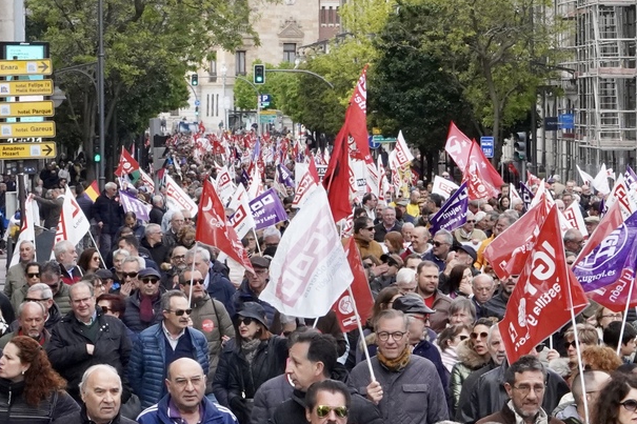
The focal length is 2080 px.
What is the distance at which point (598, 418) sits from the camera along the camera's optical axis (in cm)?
891

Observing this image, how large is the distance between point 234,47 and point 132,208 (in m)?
30.2

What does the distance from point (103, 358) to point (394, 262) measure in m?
6.19

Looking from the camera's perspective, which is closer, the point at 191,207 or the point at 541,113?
the point at 191,207

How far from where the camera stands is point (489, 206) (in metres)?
27.8

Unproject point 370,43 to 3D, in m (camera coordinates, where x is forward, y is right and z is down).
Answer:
(79.57, 1.98, -6.45)

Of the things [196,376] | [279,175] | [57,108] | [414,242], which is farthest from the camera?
[57,108]

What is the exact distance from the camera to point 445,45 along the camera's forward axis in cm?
6210

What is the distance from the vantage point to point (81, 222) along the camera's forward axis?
72.5 feet

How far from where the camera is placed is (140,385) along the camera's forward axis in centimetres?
1258

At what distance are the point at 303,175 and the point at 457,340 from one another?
16.5 m

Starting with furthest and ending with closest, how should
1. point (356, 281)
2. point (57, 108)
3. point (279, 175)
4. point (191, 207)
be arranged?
point (57, 108) → point (279, 175) → point (191, 207) → point (356, 281)

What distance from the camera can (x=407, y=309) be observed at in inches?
486

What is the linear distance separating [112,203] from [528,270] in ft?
67.7

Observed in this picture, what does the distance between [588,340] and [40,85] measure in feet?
91.2

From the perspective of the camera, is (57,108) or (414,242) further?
(57,108)

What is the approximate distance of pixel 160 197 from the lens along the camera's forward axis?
37.6 metres

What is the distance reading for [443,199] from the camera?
99.7ft

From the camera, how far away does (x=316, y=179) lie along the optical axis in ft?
68.2

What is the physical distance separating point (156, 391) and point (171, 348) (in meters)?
0.27

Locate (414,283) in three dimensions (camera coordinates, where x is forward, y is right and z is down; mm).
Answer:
(15405, 707, 528)

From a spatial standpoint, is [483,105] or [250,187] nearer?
[250,187]

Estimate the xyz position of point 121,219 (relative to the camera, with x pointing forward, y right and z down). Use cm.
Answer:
(3242, -307, 12)
